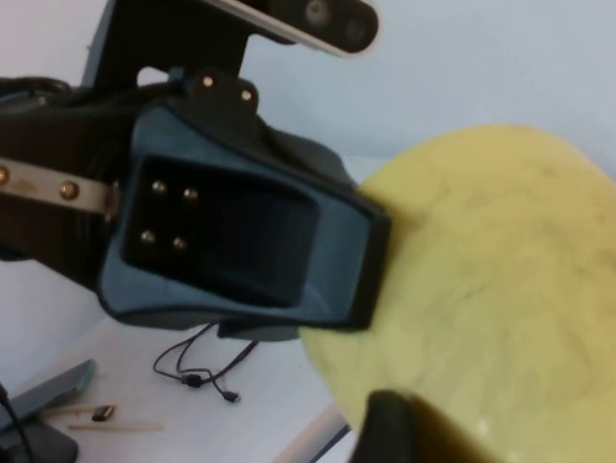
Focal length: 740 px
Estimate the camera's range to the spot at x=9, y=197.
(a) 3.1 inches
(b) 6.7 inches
b
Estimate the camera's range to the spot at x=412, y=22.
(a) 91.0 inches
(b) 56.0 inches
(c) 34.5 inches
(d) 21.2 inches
c
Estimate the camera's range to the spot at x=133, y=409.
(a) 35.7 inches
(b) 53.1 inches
a
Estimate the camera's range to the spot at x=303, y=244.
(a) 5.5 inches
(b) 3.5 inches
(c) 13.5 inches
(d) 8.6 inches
a
